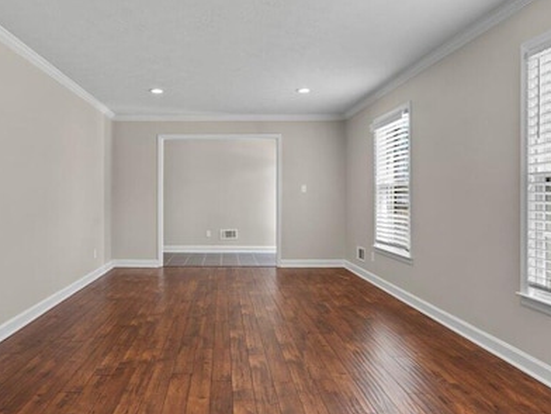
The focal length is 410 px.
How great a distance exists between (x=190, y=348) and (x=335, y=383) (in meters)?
1.10

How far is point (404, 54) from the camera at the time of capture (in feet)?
13.0

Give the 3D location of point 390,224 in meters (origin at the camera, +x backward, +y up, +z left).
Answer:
(-5.24, -0.20, -1.36)

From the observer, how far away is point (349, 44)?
11.8ft

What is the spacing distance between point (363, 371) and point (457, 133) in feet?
6.92

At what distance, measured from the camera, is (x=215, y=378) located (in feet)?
8.58

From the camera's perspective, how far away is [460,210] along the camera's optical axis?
11.9 feet

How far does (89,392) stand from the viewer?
233cm

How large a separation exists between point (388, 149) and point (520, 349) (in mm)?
2743

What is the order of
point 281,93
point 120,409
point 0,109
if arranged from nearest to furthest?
point 120,409 < point 0,109 < point 281,93

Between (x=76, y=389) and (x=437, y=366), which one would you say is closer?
(x=76, y=389)

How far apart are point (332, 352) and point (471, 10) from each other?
8.73 feet

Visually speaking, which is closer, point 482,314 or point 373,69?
point 482,314

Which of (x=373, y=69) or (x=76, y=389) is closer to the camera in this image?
(x=76, y=389)

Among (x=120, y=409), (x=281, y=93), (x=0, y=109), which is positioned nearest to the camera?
(x=120, y=409)

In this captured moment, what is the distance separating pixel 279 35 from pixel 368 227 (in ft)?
10.7

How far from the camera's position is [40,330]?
3.32 meters

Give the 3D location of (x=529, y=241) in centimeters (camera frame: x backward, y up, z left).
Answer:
(-295, -21, -163)

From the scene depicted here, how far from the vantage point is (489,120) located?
3261 millimetres

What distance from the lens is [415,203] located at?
4.42m

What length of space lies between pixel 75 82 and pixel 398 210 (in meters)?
4.02

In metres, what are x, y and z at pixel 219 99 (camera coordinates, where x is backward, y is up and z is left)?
(-5.34, 1.44, 0.76)

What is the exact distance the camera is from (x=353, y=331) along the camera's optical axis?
3655 mm
